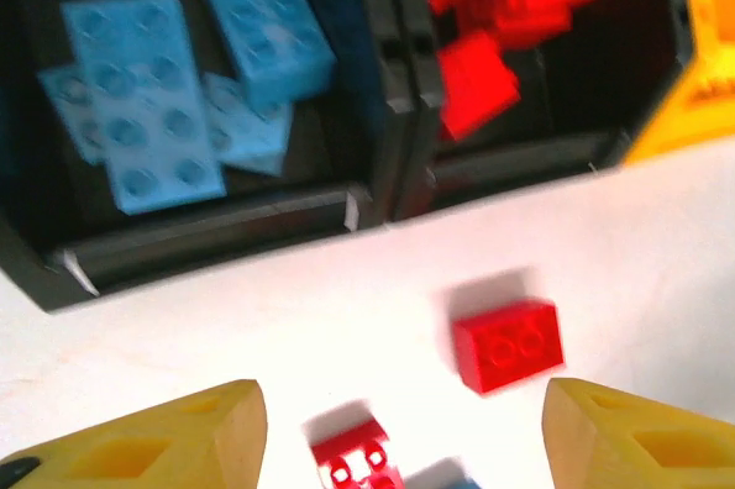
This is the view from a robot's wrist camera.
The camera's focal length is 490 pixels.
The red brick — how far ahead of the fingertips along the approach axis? Around 11.0cm
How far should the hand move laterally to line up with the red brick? 5.0cm right
